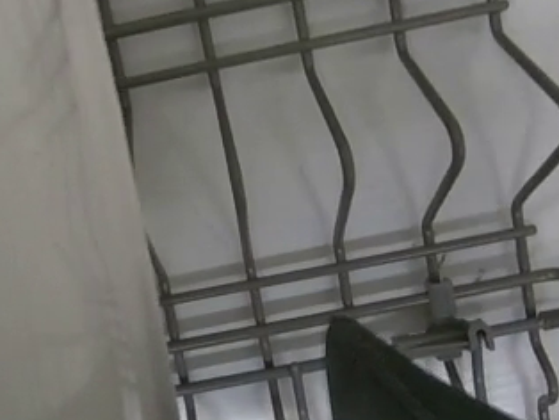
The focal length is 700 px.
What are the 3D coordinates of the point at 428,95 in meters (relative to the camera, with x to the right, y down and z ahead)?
(0.046, -0.036, 0.226)

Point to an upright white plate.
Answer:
(8,210)

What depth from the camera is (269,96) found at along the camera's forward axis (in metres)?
0.222

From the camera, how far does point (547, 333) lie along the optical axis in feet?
0.788

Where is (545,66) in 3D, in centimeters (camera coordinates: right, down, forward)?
(8.2, -4.4, 22.8)

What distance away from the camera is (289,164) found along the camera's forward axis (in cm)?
22.5

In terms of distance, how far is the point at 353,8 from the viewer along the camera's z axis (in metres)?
0.220

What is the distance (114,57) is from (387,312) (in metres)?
0.120

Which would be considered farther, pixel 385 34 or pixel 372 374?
pixel 385 34

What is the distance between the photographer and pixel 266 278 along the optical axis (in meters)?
0.228

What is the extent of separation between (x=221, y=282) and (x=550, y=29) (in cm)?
12.9

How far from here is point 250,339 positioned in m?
0.230

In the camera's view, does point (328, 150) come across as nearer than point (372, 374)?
No

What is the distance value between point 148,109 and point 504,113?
11.2cm

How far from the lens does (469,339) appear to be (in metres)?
0.229

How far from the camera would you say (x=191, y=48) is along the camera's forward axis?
218 millimetres

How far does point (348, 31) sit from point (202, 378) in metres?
0.121
